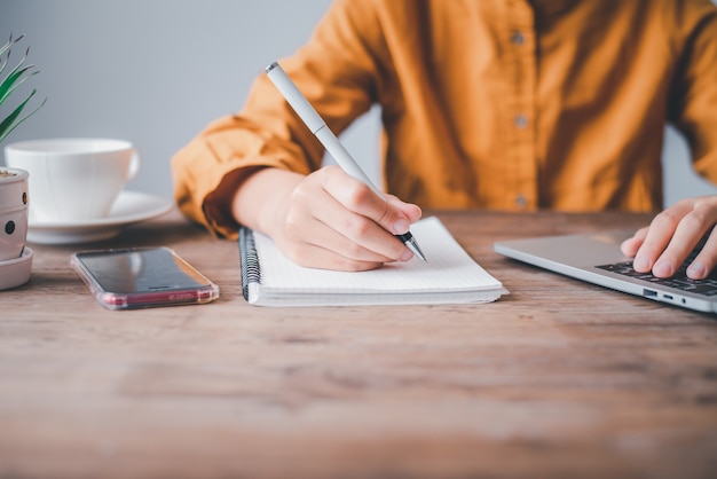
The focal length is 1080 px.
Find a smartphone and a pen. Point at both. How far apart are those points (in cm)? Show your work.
Smartphone: at (142, 279), depth ≈ 64.5 cm
Pen: at (328, 138), depth ≈ 69.2 cm
Offset across the image ≈ 14.0 cm
Depth offset = 69.2 - 64.5 = 4.7 cm
Total distance = √(offset across the image² + depth offset²) = √(14.0² + 4.7²) = 14.8 cm
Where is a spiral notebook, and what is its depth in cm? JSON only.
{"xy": [372, 283], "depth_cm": 64.3}
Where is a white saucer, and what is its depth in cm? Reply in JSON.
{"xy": [102, 226], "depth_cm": 76.6}
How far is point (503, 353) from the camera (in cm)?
55.6
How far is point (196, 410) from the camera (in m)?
0.498
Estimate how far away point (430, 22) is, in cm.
99.8
